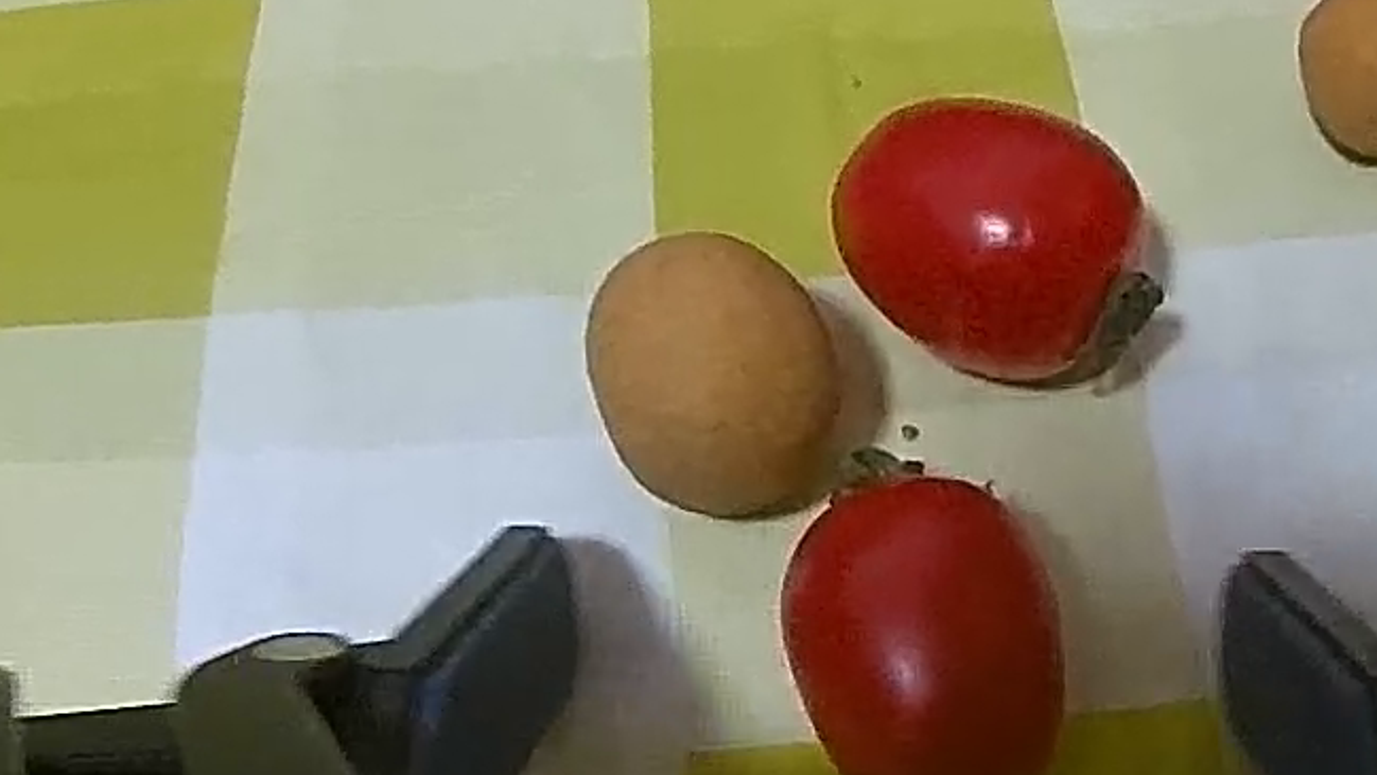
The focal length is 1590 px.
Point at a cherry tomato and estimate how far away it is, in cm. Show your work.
Pixel: (924, 646)
Edge pixels: (780, 600), (1064, 695)
Size in pixels = sqrt((1064 - 780)^2 + (695 - 600)^2) = 299 px
Physical size ≈ 2.9 cm
Distance = focal length * physical size / size in pixels = 1590 * 2.9 / 299 = 15.4 cm
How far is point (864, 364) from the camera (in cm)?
18.6
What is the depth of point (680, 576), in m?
0.170
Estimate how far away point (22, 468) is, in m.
0.170
